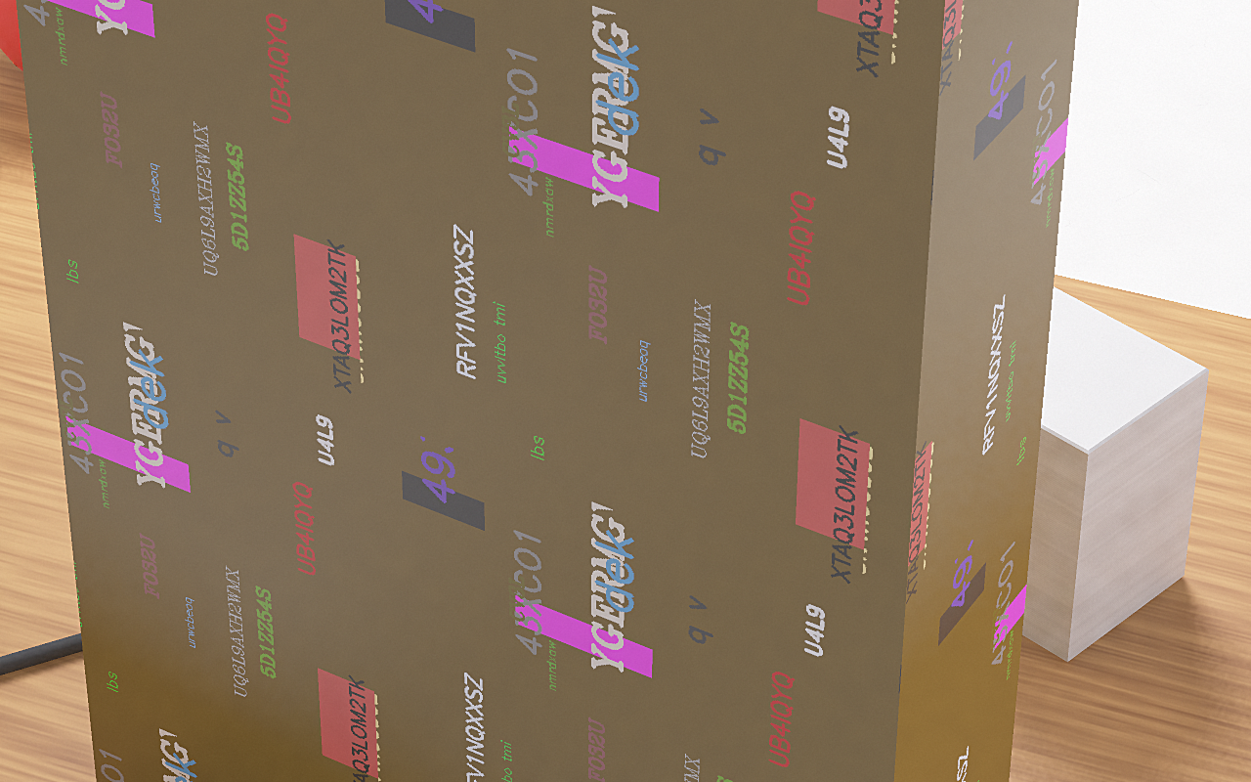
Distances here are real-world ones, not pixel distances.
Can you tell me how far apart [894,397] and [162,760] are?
0.259 m

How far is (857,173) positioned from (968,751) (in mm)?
168

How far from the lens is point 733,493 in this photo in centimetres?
77.5

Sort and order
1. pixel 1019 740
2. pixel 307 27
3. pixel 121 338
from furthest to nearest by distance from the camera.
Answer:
pixel 1019 740
pixel 121 338
pixel 307 27

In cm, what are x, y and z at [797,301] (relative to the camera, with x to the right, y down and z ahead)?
(3.2, -1.7, 73.8)

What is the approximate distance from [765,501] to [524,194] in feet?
0.253

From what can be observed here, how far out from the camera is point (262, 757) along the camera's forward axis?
902 mm

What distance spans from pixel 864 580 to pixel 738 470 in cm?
3.3

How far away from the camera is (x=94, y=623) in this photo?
909 millimetres

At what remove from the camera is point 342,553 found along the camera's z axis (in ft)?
2.783

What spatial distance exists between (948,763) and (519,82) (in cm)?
18.0

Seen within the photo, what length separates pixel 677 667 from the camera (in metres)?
0.811

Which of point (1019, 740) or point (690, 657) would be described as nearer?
point (690, 657)

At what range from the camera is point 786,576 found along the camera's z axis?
0.780 meters

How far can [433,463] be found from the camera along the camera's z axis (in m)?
0.817

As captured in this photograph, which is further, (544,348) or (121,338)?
(121,338)

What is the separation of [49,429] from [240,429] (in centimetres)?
22.7

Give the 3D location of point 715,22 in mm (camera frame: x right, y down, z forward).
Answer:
(16, -67, 712)

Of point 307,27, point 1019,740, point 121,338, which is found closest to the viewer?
point 307,27

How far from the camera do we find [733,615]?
794mm

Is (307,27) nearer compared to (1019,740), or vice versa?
(307,27)

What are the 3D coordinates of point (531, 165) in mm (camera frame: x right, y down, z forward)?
(-18, -43, 756)

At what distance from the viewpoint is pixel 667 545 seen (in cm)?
79.3
